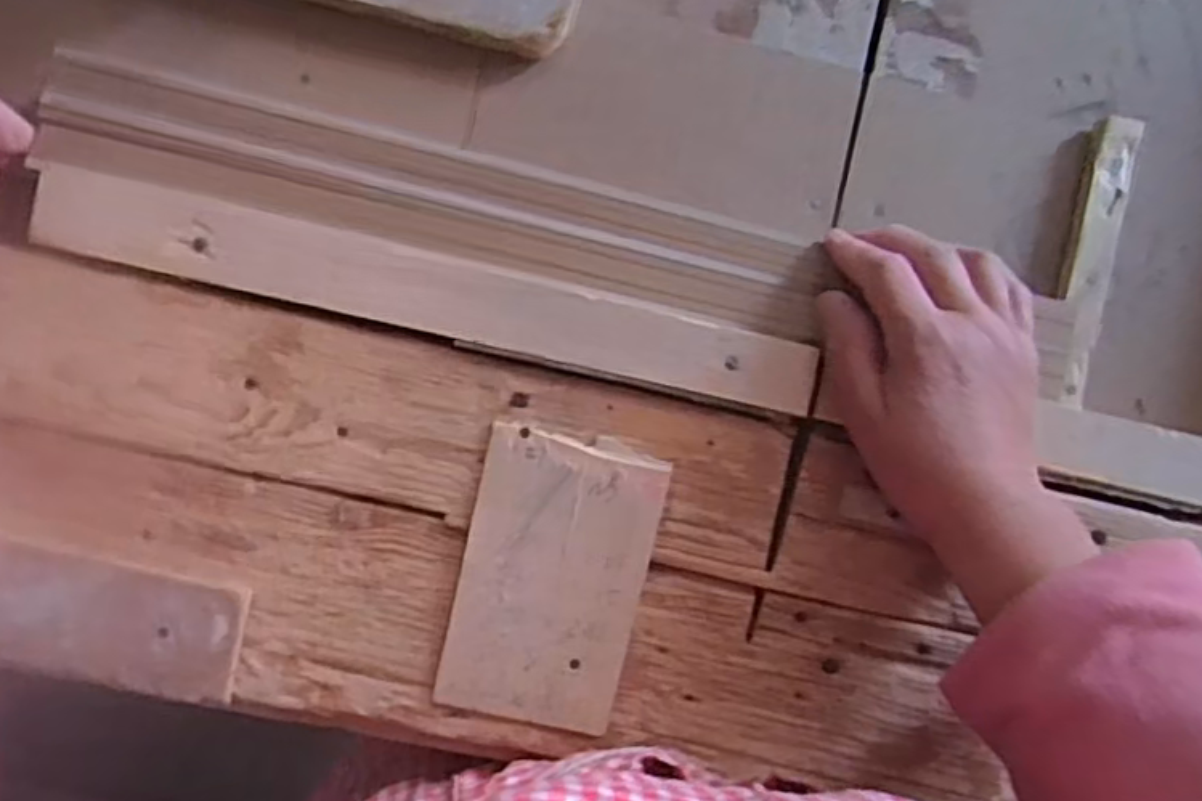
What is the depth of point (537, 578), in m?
0.407
